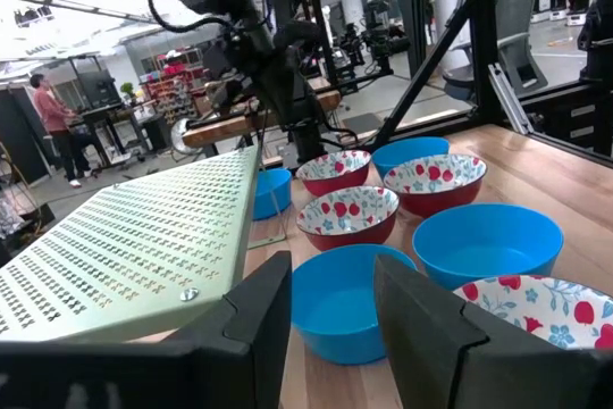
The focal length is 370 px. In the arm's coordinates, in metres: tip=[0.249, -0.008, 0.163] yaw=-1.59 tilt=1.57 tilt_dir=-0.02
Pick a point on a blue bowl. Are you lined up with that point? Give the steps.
Blue bowl: pixel (336, 298)
Where the gripper would land if lowered straight down: (366, 370)
Gap right in the picture ≈ -0.021 m
Gap up in the picture ≈ 0.223 m
Picture right, in the arm's axes = (cos(yaw), sin(yaw)) = (cos(-1.59), sin(-1.59)) = (-0.019, -1.000)
Picture up, in the arm's axes = (-sin(yaw), cos(yaw)) = (1.000, -0.019)
Move = gap right · picture right + gap up · picture up = -0.021 · (-0.019, -1.000) + 0.223 · (1.000, -0.019) = (0.223, 0.017) m
New position = tip + move = (0.249, -0.008) + (0.223, 0.017) = (0.472, 0.009) m
Length of the move = √(0.223² + 0.017²) = 0.224 m
Lined up (within 0.02 m)? 0.224 ≥ 0.02, so no
